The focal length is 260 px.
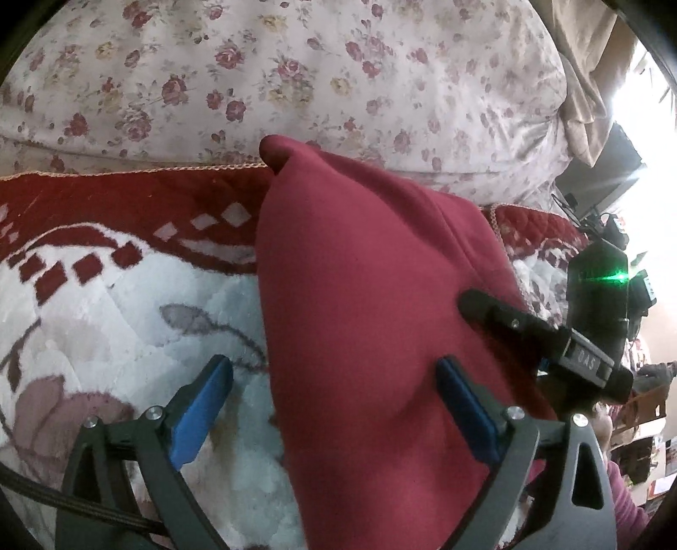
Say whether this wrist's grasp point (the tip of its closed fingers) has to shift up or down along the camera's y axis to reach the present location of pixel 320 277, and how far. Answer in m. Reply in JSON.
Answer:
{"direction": "up", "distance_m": 0.037}

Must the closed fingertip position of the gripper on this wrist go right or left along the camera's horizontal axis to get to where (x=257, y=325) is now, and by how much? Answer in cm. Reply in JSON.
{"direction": "left", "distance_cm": 4.4}

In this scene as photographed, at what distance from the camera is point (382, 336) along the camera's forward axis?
0.11 m

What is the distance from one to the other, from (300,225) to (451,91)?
34.6cm

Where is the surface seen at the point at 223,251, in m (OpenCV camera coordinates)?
(-0.075, -0.022, 0.164)

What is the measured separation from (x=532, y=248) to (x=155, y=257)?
0.54 metres

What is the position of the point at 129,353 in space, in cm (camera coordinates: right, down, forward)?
(-10.6, 3.6, 10.0)

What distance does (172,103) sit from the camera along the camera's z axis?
160mm

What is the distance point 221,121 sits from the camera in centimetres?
19.3

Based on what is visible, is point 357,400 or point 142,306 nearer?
point 357,400

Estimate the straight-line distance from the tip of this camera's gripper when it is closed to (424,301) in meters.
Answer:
0.05

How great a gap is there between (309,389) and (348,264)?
0.192 ft

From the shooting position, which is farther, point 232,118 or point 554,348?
point 232,118

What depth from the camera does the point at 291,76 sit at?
191 mm

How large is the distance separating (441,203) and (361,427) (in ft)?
0.55

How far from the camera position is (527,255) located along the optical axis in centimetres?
37.1

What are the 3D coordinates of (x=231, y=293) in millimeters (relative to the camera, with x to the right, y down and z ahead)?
(-63, 6, 148)

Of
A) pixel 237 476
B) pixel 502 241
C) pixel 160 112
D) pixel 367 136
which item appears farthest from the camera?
pixel 502 241

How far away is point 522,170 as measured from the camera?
39.8 cm

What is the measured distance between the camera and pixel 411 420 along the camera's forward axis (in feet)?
0.33

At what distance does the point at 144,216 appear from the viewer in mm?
154

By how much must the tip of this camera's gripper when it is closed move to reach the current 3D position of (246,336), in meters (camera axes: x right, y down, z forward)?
(-0.049, -0.005, 0.005)

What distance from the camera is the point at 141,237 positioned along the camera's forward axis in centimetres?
14.3

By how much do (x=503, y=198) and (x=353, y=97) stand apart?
368mm

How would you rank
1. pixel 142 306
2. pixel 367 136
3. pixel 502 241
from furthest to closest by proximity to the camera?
pixel 502 241, pixel 367 136, pixel 142 306

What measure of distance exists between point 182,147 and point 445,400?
0.28m
